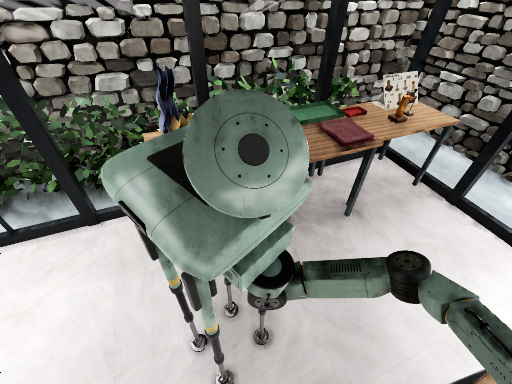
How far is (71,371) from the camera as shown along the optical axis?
4.585 ft

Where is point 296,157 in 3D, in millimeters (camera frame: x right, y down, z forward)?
(78, -67, 479)

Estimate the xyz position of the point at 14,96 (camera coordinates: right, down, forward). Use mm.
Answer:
(-1392, -551, 1426)

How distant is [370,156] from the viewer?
1.865m

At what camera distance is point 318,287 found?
2.085 feet

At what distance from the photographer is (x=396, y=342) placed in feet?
5.059

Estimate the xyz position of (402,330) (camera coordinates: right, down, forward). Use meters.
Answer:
(0.945, 0.893, 1.595)

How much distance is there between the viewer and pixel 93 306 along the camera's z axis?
166.5 centimetres

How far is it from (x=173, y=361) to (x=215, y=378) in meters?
0.266

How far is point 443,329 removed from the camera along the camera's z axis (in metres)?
1.604

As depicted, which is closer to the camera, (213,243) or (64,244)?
(213,243)

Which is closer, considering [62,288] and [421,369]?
[421,369]

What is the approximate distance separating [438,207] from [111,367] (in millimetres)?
2947

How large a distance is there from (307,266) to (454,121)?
7.616 feet

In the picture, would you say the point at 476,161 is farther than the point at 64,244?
Yes

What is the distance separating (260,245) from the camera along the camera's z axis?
0.603 m

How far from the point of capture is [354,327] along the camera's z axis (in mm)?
1602

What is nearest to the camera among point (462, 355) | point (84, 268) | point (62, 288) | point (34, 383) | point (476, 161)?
point (34, 383)

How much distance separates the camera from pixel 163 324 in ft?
5.219

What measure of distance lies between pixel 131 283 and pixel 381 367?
1709 millimetres

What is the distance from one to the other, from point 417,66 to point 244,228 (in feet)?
9.438

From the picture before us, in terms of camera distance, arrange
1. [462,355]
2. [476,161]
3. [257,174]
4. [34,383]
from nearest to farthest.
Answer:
[257,174] → [34,383] → [462,355] → [476,161]

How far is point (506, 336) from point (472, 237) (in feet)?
7.629
